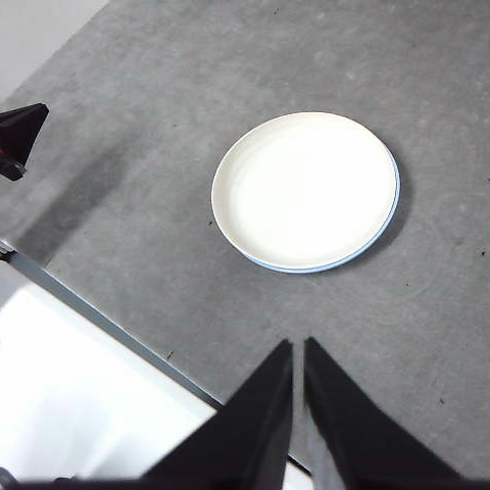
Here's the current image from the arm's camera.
sensor-to-white plate distance:
0.517 m
the white plate width, estimated:
0.196 m
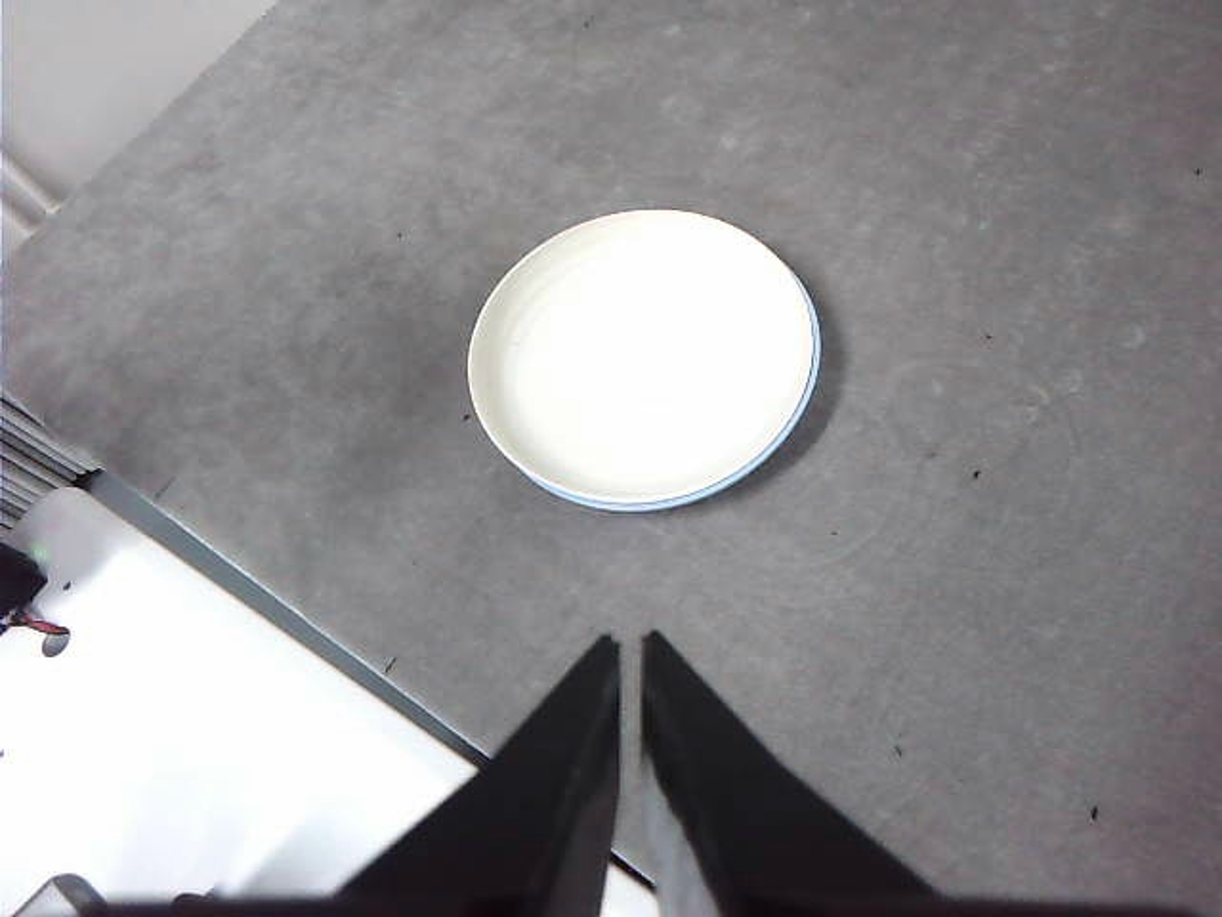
sensor-to-white plate distance:
0.517 m
